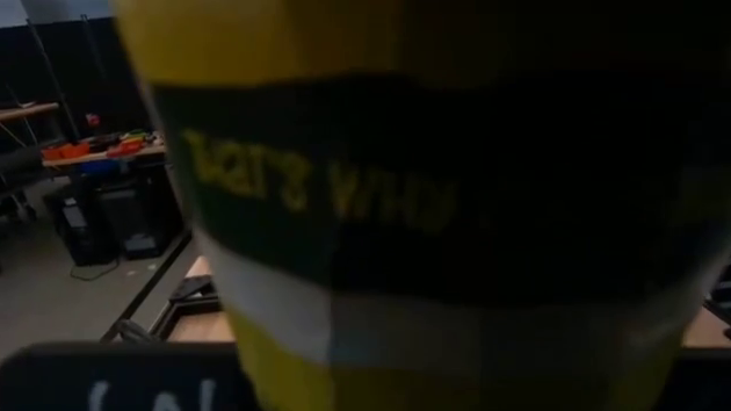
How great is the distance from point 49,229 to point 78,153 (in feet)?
4.051

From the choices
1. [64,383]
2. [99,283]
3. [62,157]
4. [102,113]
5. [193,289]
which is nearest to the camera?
[64,383]

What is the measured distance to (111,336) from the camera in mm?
1891

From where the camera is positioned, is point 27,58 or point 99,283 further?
point 27,58

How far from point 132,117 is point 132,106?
225mm

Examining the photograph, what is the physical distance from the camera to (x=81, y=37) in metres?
3.575

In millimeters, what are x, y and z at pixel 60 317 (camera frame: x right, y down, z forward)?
(-1720, 633, 2115)

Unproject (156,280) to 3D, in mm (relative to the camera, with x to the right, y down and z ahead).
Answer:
(-1317, 471, 2360)

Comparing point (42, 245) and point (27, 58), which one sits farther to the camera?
point (27, 58)

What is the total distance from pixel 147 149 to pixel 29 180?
60.67 inches

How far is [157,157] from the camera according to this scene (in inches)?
105.60

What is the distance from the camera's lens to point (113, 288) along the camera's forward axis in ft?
7.666

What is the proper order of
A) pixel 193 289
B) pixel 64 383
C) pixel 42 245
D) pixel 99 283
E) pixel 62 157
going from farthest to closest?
pixel 42 245 > pixel 62 157 > pixel 99 283 > pixel 193 289 > pixel 64 383

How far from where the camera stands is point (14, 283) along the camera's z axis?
255.5 centimetres

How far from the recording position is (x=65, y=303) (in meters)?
2.250

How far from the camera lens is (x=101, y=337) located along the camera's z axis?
191.5cm

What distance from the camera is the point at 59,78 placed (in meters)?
3.501

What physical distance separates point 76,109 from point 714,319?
14.330 ft

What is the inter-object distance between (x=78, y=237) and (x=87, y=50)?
203.3cm

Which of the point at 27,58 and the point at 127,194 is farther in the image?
the point at 27,58

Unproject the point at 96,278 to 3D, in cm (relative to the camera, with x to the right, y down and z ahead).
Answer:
(-178.3, 48.2, 248.8)

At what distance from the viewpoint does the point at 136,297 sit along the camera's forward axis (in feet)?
7.236

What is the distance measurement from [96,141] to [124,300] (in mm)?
1332
